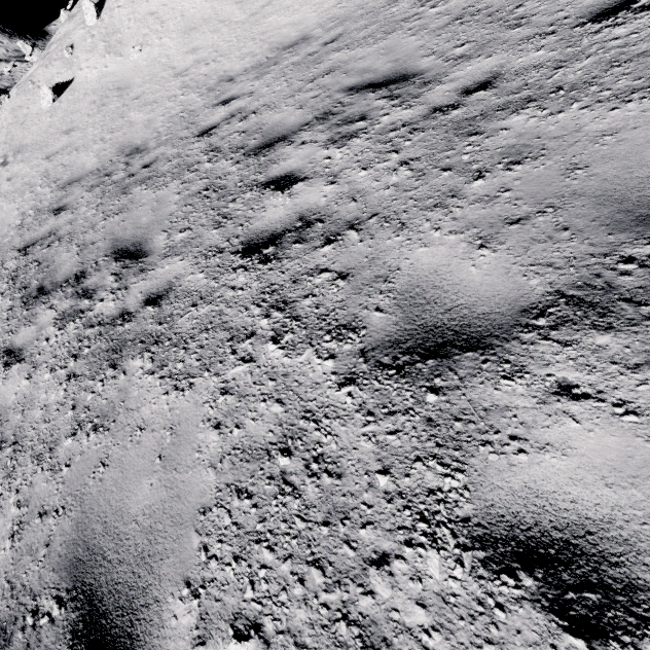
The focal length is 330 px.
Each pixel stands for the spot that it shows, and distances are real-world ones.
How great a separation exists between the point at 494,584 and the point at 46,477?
3377 millimetres

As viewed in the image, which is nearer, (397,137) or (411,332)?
(411,332)

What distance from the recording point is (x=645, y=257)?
5.73 ft

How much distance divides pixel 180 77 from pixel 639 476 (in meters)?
11.1

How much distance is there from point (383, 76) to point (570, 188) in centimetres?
338

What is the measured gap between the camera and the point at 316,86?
5159 mm

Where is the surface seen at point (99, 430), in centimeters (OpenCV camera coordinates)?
(-196, 92, 286)

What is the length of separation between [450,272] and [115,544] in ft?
9.41

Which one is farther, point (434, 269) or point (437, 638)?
point (434, 269)

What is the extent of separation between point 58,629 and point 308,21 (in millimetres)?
10148

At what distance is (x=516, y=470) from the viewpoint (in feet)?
4.92

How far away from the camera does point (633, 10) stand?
9.96 ft

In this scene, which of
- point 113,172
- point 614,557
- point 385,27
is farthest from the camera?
point 113,172

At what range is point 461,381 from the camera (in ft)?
5.98

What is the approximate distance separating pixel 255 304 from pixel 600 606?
106 inches

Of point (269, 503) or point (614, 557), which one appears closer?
point (614, 557)

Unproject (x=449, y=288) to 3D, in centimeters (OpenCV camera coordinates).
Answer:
(83, -24, 218)

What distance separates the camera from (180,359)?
2965 mm

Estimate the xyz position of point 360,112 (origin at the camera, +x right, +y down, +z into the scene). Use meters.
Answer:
(0.45, -2.67, 4.14)

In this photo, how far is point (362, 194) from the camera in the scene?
324 cm

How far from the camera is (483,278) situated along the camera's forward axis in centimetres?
211

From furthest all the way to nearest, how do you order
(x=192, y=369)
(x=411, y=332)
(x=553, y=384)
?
(x=192, y=369), (x=411, y=332), (x=553, y=384)

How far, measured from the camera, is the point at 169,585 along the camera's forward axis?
6.13 feet
